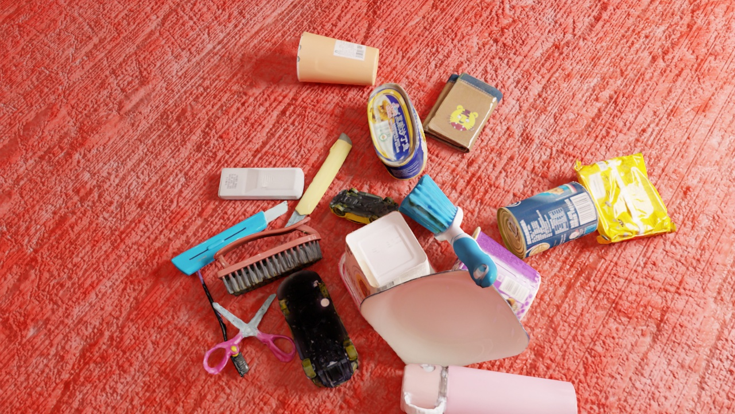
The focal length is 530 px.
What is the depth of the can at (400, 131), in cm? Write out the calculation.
Edges: (382, 84), (410, 178)
True span ≈ 14.6 cm
Span in the image = √((410 - 382)² + (178 - 84)²) = 98 px
Depth = focal length × true span / span in the image = 530 × 14.6 / 98 = 79.0 cm
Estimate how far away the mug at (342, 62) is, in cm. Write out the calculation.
Edges: (296, 56), (378, 62)
True span ≈ 13.1 cm
Span in the image = √((378 - 296)² + (62 - 56)²) = 82 px
Depth = focal length × true span / span in the image = 530 × 13.1 / 82 = 84.7 cm
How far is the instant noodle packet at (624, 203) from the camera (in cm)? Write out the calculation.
Edges: (575, 162), (675, 230)
True span ≈ 16.7 cm
Span in the image = √((675 - 575)² + (230 - 162)²) = 121 px
Depth = focal length × true span / span in the image = 530 × 16.7 / 121 = 73.1 cm
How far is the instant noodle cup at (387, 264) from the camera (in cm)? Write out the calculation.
Edges: (341, 278), (417, 240)
True span ≈ 10.8 cm
Span in the image = √((417 - 341)² + (278 - 240)²) = 85 px
Depth = focal length × true span / span in the image = 530 × 10.8 / 85 = 67.3 cm
